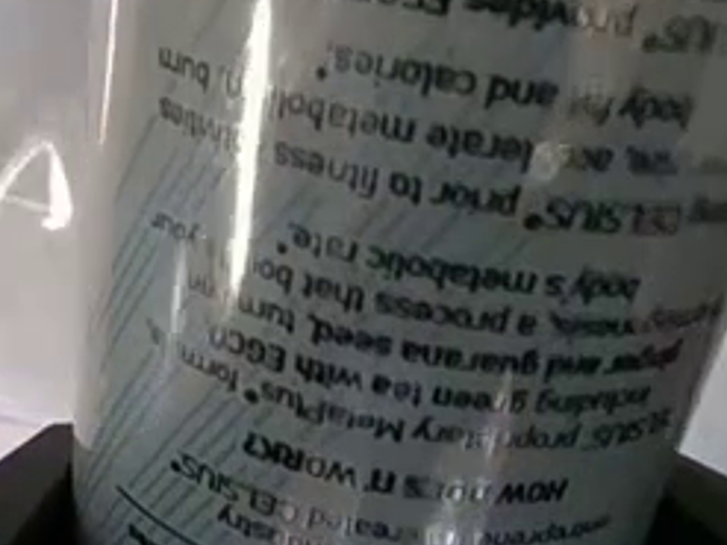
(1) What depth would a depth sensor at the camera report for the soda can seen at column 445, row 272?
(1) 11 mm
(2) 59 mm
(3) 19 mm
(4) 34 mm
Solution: 2
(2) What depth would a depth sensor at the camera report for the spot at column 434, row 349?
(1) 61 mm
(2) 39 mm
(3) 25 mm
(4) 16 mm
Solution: 1
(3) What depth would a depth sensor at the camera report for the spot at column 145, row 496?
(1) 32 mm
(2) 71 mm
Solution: 2
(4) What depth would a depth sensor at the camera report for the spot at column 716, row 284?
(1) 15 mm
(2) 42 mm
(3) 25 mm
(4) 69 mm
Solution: 4
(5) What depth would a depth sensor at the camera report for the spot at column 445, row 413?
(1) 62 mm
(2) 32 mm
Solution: 1
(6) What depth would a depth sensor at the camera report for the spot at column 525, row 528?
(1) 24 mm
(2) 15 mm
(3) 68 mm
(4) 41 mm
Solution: 3
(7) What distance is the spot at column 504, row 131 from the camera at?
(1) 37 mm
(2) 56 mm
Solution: 2
